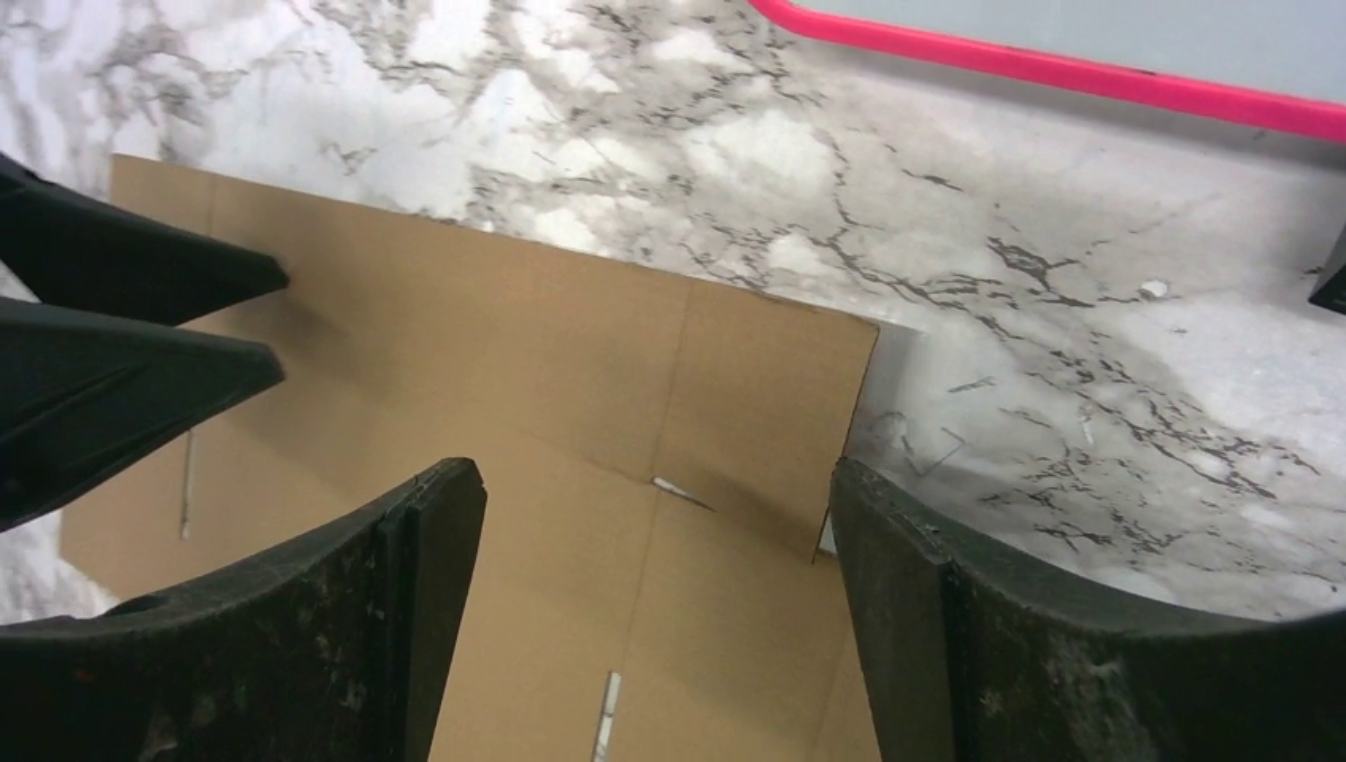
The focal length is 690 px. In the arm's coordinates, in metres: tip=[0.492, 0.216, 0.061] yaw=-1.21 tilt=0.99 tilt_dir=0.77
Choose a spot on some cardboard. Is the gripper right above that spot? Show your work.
Cardboard: pixel (591, 372)
Going straight down, the gripper lands at: (736, 456)
Gap right in the picture ≈ -0.047 m
Gap up in the picture ≈ 0.023 m
Picture right, in the arm's axes = (cos(yaw), sin(yaw)) = (cos(-1.21), sin(-1.21)) = (0.353, -0.936)
Picture up, in the arm's axes = (-sin(yaw), cos(yaw)) = (0.936, 0.353)
Move = gap right × picture right + gap up × picture up = -0.047 × (0.353, -0.936) + 0.023 × (0.936, 0.353) = (0.005, 0.052) m
New position = tip + move = (0.492, 0.216) + (0.005, 0.052) = (0.497, 0.268) m
Distance to move = √(0.005² + 0.052²) = 0.052 m
Lined up (within 0.02 m)? 0.052 ≥ 0.02, so no
